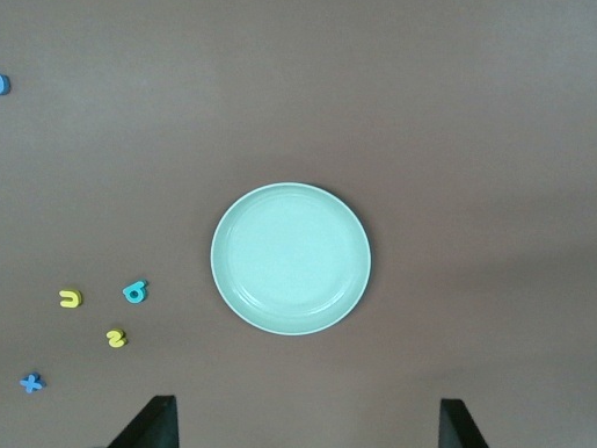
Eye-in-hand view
The lateral move that lines the hand up with the green plate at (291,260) is fifty-one millimetres to the left.
The forward offset of the green plate from the gripper's fingertips along the gripper's pointing direction is four hundred nineteen millimetres.
